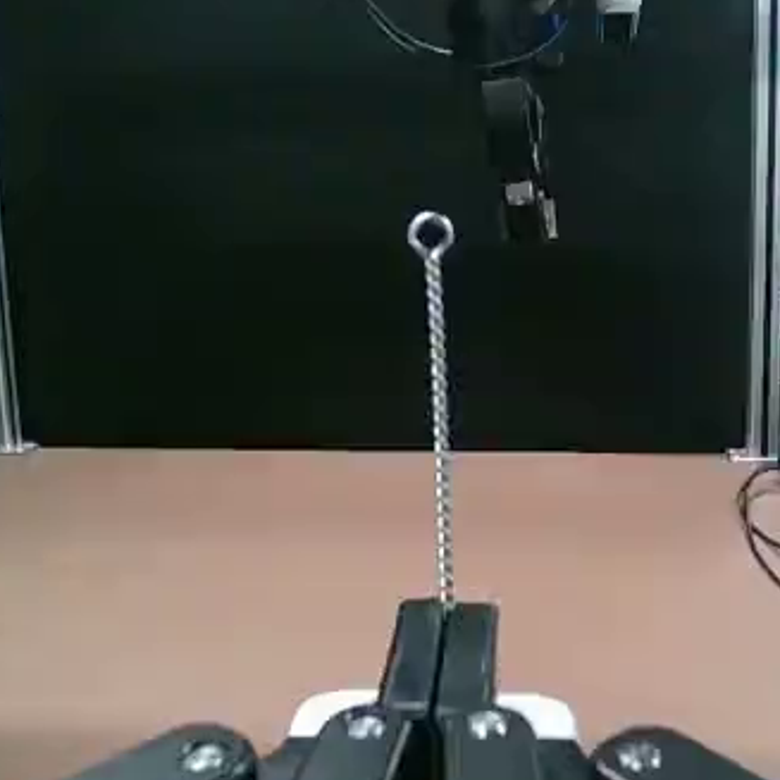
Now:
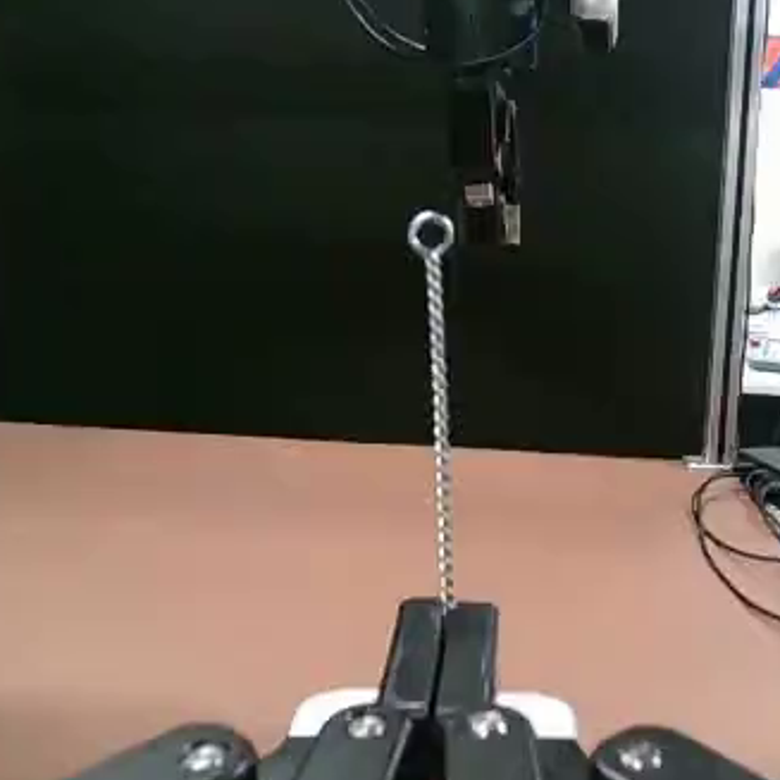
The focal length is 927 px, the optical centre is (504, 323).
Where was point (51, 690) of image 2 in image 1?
[110, 722]
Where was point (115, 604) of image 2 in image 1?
[168, 630]
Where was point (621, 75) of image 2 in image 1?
[646, 65]
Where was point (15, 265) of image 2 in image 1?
[52, 292]
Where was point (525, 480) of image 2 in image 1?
[568, 482]
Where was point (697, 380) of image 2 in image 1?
[738, 369]
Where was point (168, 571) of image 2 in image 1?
[218, 594]
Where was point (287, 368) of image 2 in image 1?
[324, 380]
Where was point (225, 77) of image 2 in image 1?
[247, 94]
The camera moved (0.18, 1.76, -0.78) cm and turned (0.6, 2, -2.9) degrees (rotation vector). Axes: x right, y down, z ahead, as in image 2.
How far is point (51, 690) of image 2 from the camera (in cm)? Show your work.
Match in image 1: (110, 722)
Lens distortion: small
Corrected for the turn = (110, 722) rotated by (-0.6, -2, 2.9) degrees = (49, 718)
Shift in y = 718 − 690 = 28 px
Pixels from centre = 718 − 323 = 395 px
Depth = (focal length × move down − pixels from centre × move ahead) / shift = (927 × 1.76 − 395 × (-0.78)) / 28 = (1631.52 − (-308.1)) / 28 = 1939.62 / 28 = 69.3 cm
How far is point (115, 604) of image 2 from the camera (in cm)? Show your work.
Match in image 1: (168, 630)
Lens distortion: small
Corrected for the turn = (168, 630) rotated by (-0.6, -2, 2.9) degrees = (114, 627)
Shift in y = 627 − 604 = 23 px
Pixels from centre = 627 − 323 = 304 px
Depth = (focal length × move down − pixels from centre × move ahead) / shift = (927 × 1.76 − 304 × (-0.78)) / 23 = (1631.52 − (-237.12)) / 23 = 1868.64 / 23 = 81.2 cm
